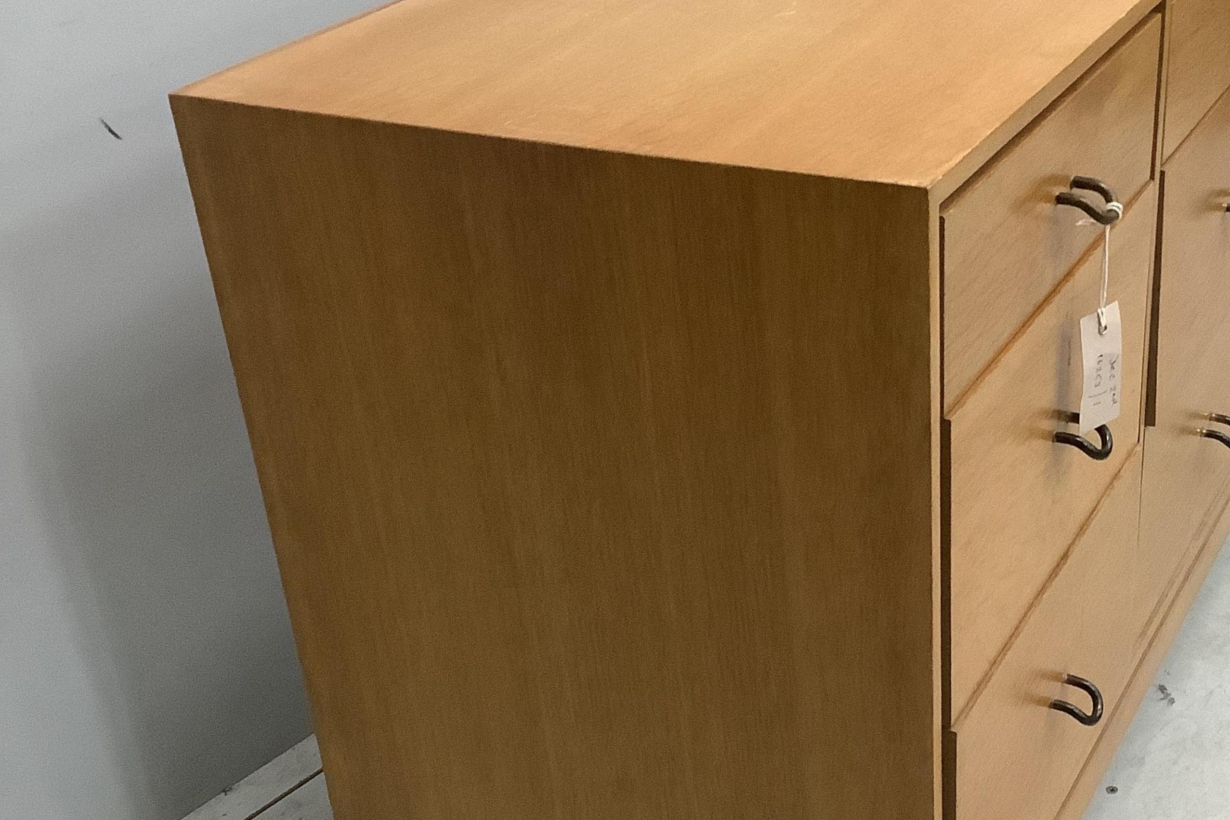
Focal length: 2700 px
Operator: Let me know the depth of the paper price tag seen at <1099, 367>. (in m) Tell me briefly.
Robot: From the lens, the paper price tag seen at <1099, 367> is about 1.960m away.
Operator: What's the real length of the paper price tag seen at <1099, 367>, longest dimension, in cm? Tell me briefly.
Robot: In real life, the paper price tag seen at <1099, 367> is about 8.7cm long.
